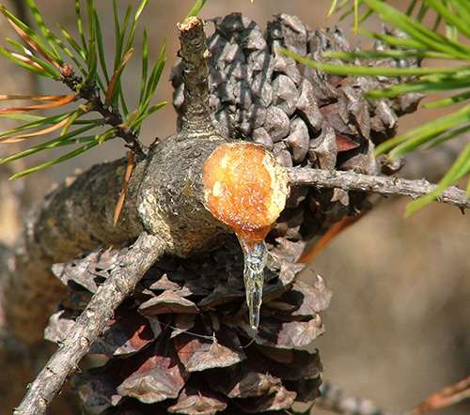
[request] what is distance of the resin drip at pixel (246, 206) to the camera
Options: 120 mm | 216 mm
[reply] 216 mm
[request] How far apart are point (362, 146) and the pine twig at pixel (195, 78) in real space, point to point?
Options: 21 mm | 44 mm
[reply] 44 mm
[request] What's the camera depth reading for the weathered pine cone at pixel (298, 111)?
Options: 493 mm | 254 mm
[reply] 254 mm
[request] I need to know if the pine twig at pixel (195, 78) is closer than 500 mm to the camera.
Options: No | Yes
[reply] Yes
[request] Order the sap droplet and point (362, 146) by distance to the camera: which is closest?
Options: point (362, 146) | the sap droplet
[reply] the sap droplet
